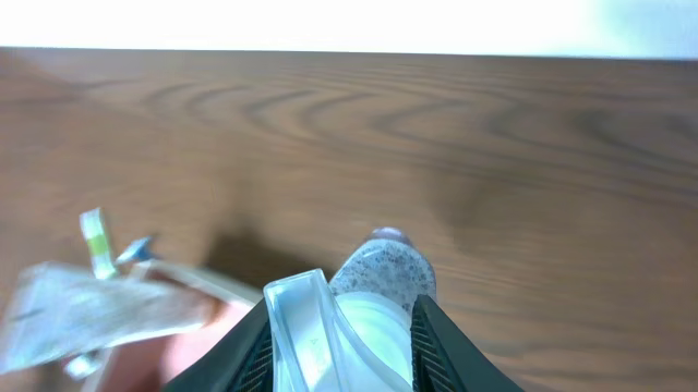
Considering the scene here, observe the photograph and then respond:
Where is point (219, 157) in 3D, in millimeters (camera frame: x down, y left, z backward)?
(-54, 183, -512)

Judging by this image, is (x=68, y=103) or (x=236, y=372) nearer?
(x=236, y=372)

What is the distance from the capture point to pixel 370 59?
47.9 centimetres

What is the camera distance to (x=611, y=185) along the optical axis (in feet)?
1.16

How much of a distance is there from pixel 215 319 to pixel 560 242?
1.328 ft

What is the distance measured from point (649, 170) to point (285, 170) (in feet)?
1.32

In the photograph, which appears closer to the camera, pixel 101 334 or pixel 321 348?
pixel 321 348

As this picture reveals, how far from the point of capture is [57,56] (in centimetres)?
70.9

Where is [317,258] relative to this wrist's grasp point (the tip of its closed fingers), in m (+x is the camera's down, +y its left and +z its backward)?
(0.042, 0.033, -0.330)

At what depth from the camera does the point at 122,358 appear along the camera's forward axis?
37.1cm

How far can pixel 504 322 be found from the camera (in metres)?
0.35

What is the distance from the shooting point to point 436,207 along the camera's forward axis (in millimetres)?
399

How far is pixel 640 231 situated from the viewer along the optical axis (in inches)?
13.17

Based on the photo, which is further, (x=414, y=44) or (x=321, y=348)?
(x=414, y=44)

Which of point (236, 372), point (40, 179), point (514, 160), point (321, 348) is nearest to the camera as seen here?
point (236, 372)

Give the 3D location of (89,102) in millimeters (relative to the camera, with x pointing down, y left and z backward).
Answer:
(-167, 466, -639)

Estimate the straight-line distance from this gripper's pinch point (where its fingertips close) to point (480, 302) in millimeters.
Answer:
308

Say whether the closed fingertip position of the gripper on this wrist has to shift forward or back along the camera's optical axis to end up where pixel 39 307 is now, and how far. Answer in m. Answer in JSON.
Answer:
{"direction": "forward", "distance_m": 0.170}

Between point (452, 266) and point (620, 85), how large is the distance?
265 mm

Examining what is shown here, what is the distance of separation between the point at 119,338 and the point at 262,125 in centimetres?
30.7

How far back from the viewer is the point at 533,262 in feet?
1.16

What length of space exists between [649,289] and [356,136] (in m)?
0.34

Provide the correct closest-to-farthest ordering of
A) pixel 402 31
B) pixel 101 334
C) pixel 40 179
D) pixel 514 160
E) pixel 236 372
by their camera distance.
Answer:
pixel 236 372, pixel 101 334, pixel 514 160, pixel 402 31, pixel 40 179

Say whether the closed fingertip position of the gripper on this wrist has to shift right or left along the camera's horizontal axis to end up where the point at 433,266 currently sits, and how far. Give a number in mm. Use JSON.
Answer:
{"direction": "right", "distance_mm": 95}

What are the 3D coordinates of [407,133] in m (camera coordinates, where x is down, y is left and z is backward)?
(-0.075, -0.076, -0.435)

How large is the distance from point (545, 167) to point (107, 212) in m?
0.61

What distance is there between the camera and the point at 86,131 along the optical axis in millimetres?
619
